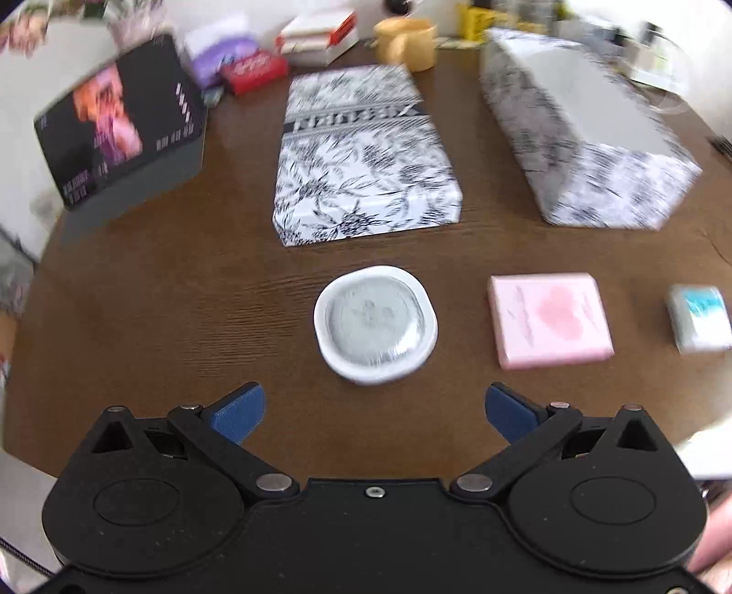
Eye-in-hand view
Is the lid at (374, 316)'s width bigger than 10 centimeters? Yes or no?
no
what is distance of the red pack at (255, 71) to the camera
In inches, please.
16.4
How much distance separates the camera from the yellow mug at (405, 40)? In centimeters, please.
38.6
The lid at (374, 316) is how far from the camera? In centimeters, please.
22.4
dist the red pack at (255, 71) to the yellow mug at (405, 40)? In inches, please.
9.3
